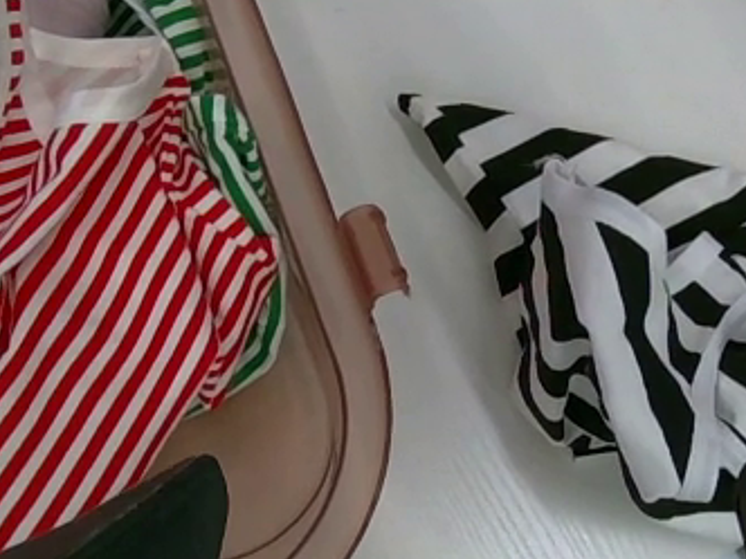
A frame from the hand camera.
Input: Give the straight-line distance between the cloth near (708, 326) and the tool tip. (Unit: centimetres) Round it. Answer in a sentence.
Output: The cloth near (708, 326) is 26 centimeters away.
